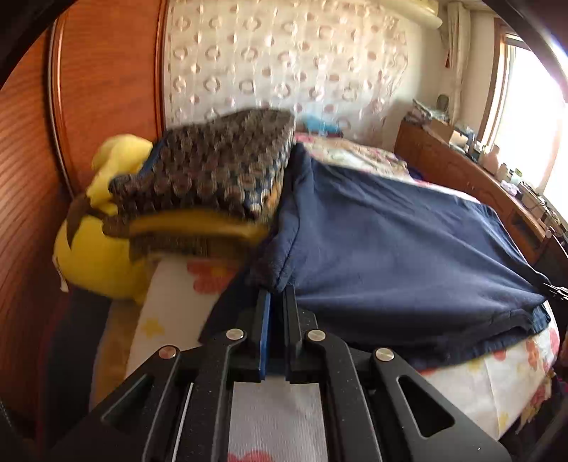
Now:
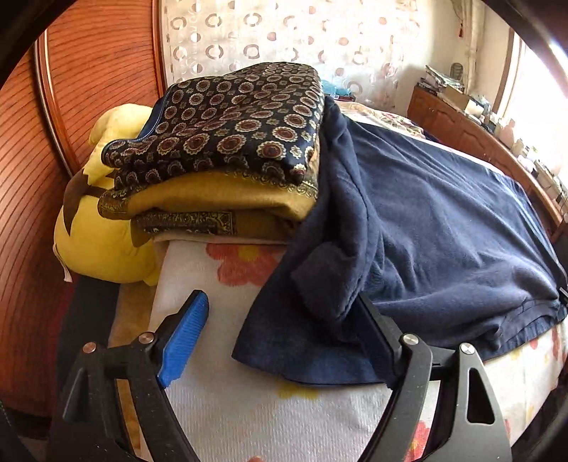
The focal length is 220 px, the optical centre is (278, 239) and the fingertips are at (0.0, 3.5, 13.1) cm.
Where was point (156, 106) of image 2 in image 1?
[155, 148]
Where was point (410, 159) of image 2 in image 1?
[372, 194]
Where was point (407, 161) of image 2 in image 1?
[365, 197]
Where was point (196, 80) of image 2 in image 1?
[187, 127]
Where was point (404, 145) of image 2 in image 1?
[369, 183]
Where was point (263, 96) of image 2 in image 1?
[238, 145]
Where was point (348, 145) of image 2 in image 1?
[306, 186]
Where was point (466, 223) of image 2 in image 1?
[421, 246]
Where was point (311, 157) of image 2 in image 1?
[269, 198]
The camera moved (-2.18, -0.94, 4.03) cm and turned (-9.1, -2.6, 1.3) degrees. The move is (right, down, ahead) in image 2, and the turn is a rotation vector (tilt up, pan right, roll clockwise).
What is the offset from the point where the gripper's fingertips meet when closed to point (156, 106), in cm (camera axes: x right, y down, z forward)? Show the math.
Same point in image 1: (155, 148)
Lens distortion: too large to triangulate
Depth by eye ≈ 16.9 cm
Right of the camera ≈ -12.5 cm
Down from the camera ≈ -13.6 cm
From the fingertips = (right, down, depth) - fingertips = (-12.5, -13.6, 16.9) - (0.0, 3.5, 13.1) = (-12.5, -17.1, 3.8) cm
If I closed now, would that point be between the fingertips? no
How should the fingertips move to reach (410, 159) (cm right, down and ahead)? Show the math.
Same point in image 1: (372, 194)
Lens distortion: too large to triangulate
Depth by eye ≈ 21.0 cm
Right of the camera ≈ 15.4 cm
Down from the camera ≈ -9.4 cm
From the fingertips = (right, down, depth) - fingertips = (15.4, -9.4, 21.0) - (0.0, 3.5, 13.1) = (15.4, -12.9, 7.9) cm
If I closed now, would that point be between the fingertips? no
